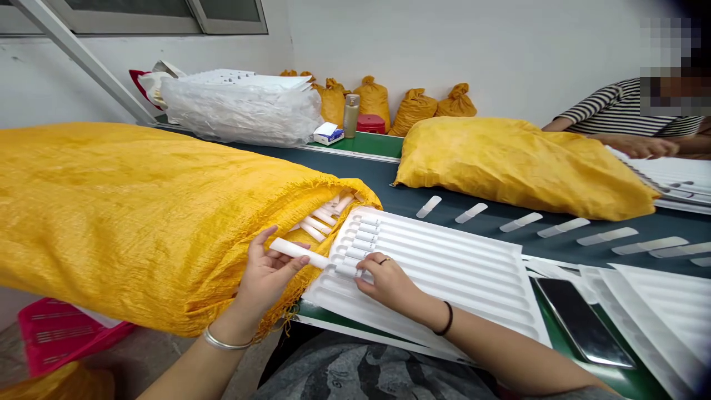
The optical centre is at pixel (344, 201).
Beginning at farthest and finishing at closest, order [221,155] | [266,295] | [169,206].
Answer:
[221,155]
[169,206]
[266,295]

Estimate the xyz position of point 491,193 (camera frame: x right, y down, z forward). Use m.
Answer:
(0.449, -0.031, 0.533)

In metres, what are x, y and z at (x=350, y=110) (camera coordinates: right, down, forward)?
(0.024, -0.496, 0.719)

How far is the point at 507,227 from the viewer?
493mm

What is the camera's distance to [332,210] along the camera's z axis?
47.2 centimetres

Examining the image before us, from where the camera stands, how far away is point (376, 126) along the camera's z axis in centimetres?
160.2

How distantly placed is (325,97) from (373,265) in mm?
1961

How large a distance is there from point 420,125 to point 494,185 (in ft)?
1.26

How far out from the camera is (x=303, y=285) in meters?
0.33

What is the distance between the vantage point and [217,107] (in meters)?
0.56

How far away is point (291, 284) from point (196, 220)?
0.913 ft

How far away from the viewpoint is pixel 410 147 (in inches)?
23.66

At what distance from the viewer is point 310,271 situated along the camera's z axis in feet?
1.13

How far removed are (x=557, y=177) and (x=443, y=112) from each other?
6.623 feet

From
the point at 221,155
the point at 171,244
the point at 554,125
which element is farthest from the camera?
the point at 554,125

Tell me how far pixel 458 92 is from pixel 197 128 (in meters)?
2.26

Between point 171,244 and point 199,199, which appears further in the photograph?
point 199,199

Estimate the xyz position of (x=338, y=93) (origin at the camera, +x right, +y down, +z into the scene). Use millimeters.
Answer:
(-58, -1349, 1640)

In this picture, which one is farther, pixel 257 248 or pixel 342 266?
pixel 342 266

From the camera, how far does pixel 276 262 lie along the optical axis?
0.878ft

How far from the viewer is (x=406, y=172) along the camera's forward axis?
22.42 inches

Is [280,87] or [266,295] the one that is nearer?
[266,295]

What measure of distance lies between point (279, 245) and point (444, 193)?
56.9 cm
